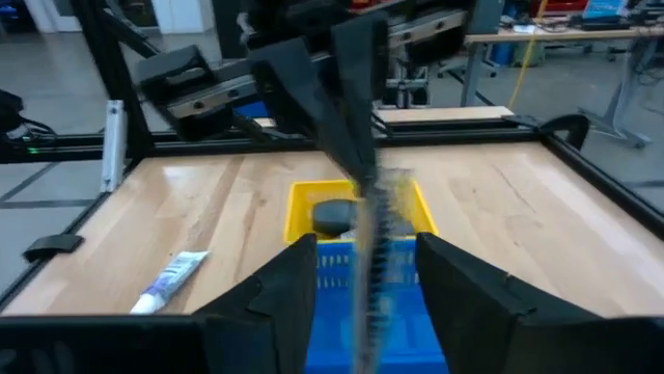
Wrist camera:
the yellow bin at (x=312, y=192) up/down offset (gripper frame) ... Down by 92 mm
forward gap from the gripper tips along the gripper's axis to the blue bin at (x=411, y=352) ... 75 mm
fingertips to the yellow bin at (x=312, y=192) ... 301 mm
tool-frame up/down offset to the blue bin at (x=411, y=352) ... Down by 125 mm
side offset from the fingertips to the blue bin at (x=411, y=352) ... Right by 42 mm
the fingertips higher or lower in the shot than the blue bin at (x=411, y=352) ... Higher
